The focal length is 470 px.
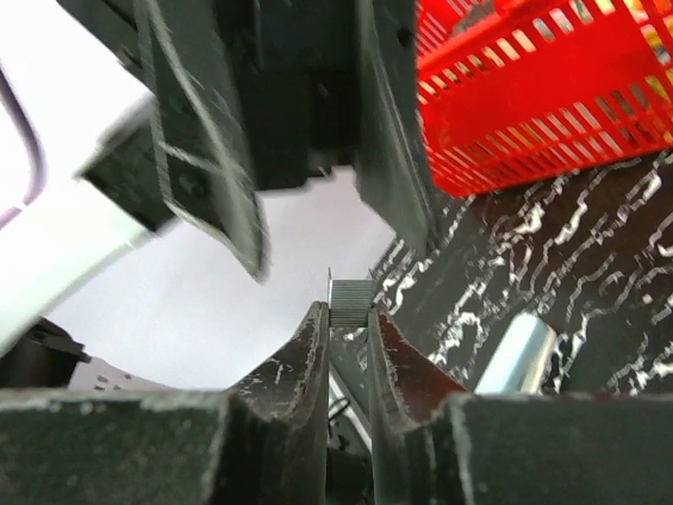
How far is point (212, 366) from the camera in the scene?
30.80 inches

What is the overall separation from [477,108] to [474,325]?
241mm

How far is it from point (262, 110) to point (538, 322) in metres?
0.350

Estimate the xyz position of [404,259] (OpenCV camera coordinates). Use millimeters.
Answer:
(104, 10, 714)

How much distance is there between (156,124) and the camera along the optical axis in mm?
174

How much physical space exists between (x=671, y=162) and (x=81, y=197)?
50.4 cm

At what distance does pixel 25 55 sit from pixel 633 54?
25.95 inches

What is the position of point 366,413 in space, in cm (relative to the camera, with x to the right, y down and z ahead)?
(4.0, 21.3, 61.3)

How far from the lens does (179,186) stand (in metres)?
0.182

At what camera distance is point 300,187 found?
8.10 inches

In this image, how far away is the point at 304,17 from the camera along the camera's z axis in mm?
178

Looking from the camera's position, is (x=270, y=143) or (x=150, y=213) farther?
(x=150, y=213)

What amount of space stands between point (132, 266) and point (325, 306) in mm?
616

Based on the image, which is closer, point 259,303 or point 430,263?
point 430,263

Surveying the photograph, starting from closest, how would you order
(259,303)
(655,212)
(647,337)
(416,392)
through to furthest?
1. (416,392)
2. (647,337)
3. (655,212)
4. (259,303)

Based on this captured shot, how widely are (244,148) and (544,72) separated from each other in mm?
357

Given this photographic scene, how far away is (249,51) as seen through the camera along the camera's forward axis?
0.181 m

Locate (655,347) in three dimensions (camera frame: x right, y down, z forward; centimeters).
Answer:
(26.3, 7.8, 36.8)

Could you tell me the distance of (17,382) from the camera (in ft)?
1.177

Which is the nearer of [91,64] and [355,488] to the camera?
[355,488]

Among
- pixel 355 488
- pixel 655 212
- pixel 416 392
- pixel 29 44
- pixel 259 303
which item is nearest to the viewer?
pixel 416 392

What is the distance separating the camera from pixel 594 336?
0.414 meters

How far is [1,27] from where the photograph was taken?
22.33 inches
